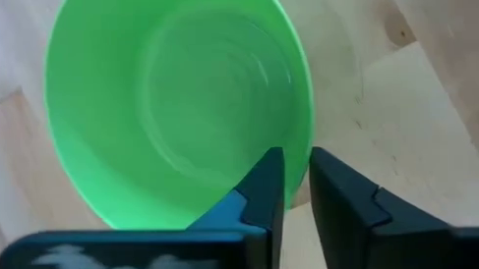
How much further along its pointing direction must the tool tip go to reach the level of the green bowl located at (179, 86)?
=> Around 5.1 centimeters
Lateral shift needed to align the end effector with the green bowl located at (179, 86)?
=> 5.6 centimeters left
